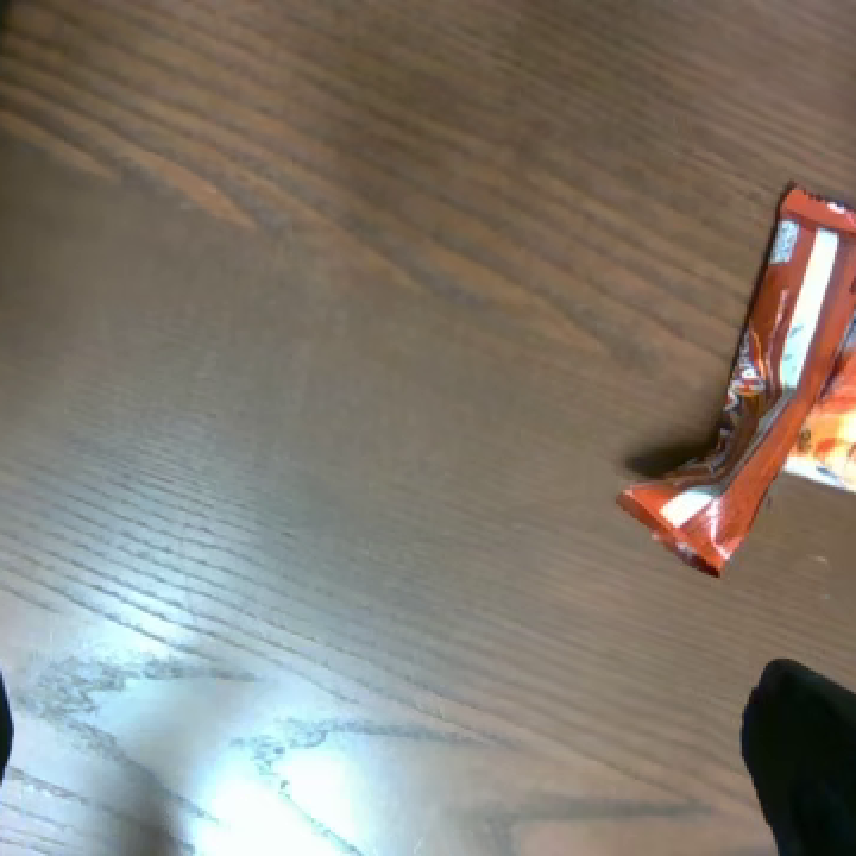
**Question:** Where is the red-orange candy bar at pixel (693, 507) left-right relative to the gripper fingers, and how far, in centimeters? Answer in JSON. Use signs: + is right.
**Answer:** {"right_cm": 13.0}

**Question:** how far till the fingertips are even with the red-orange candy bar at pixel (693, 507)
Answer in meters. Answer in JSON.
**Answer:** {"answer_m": 0.197}

